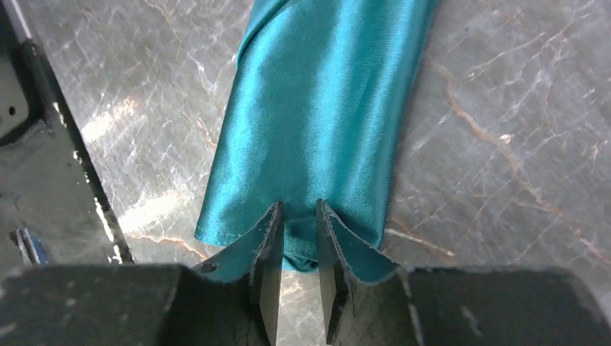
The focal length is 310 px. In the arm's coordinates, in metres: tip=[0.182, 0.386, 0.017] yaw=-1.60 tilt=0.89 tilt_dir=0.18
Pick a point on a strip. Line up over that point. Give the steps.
Strip: pixel (324, 108)
Going straight down, the gripper lands at: (302, 208)
Error right in the picture ~ 0.011 m
Error up in the picture ~ 0.047 m
Picture right, in the arm's axes = (cos(yaw), sin(yaw)) = (cos(-1.60), sin(-1.60)) = (-0.029, -1.000)
Picture up, in the arm's axes = (-sin(yaw), cos(yaw)) = (1.000, -0.029)
Move = error right * picture right + error up * picture up = 0.011 * (-0.029, -1.000) + 0.047 * (1.000, -0.029) = (0.047, -0.012) m
Target = tip + move = (0.182, 0.386) + (0.047, -0.012) = (0.229, 0.374) m
Distance to move = sqrt(0.047**2 + (-0.012)**2) = 0.049 m
Already lined up (within 0.02 m)? 0.049 >= 0.02, so no
